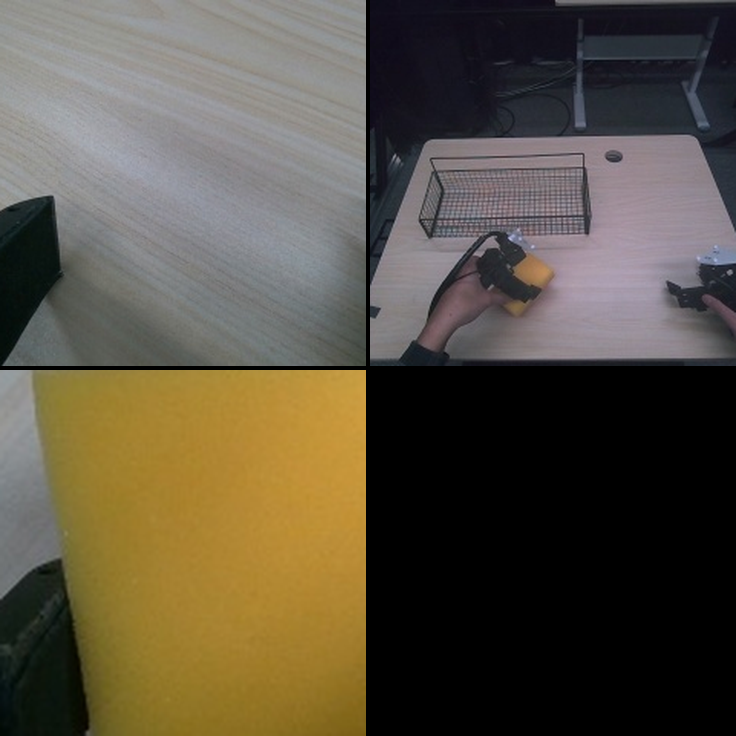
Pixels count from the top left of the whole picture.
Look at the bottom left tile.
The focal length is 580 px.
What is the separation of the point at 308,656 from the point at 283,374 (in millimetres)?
38

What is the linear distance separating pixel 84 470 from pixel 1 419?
77 millimetres

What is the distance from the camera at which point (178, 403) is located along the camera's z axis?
0.08 meters

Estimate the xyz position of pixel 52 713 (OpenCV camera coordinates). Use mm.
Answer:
(-16, 20, 77)

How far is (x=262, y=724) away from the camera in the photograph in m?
0.07

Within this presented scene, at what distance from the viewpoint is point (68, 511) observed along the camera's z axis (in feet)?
0.27

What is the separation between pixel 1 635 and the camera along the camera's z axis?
73 mm

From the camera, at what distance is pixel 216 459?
0.251 feet

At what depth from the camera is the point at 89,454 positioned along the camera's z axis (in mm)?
80

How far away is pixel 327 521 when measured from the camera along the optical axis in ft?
0.25

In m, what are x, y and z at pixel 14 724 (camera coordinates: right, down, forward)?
(-0.018, 0.019, 0.067)

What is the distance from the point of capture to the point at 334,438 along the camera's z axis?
7.6 cm

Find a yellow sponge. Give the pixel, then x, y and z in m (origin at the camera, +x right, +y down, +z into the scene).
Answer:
(305, 602), at (0.016, 0.007, 0.075)
